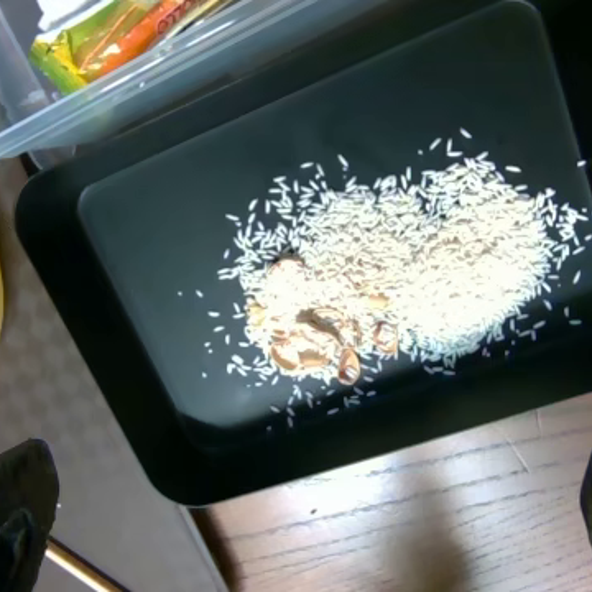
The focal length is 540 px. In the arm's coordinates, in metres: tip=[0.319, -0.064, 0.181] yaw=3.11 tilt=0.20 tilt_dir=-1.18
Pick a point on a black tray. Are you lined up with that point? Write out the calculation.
Black tray: at (502, 68)
Where the gripper would land: (345, 273)
Offset right in the picture: about 0.070 m
Offset up in the picture: about 0.098 m
Picture right, in the arm's axes = (cos(yaw), sin(yaw)) = (cos(3.11), sin(3.11)) = (-1.000, 0.032)
Picture up, in the arm's axes = (-sin(yaw), cos(yaw)) = (-0.032, -1.000)
Move = offset right * picture right + offset up * picture up = 0.070 * (-1.000, 0.032) + 0.098 * (-0.032, -1.000) = (-0.073, -0.096) m
Target = tip + move = (0.319, -0.064) + (-0.073, -0.096) = (0.246, -0.160) m
Distance to move = sqrt((-0.073)^2 + (-0.096)^2) = 0.121 m
Lined up (within 0.02 m)? 0.121 >= 0.02, so no
